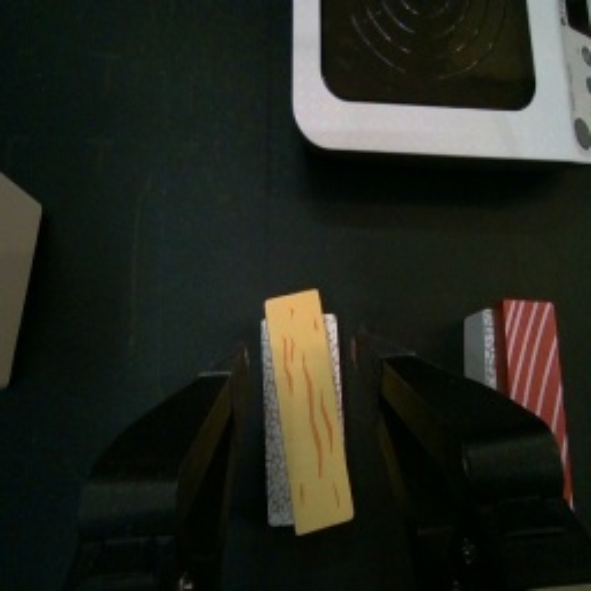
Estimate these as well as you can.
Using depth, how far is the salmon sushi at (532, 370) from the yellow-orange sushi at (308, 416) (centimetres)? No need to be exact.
10 centimetres
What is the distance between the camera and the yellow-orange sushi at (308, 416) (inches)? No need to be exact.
6 inches
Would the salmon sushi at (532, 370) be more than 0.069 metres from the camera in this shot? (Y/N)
Y
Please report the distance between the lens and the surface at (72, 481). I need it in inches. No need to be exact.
7 inches
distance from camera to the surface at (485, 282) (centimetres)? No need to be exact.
20 centimetres
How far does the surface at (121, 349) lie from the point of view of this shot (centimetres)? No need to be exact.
19 centimetres
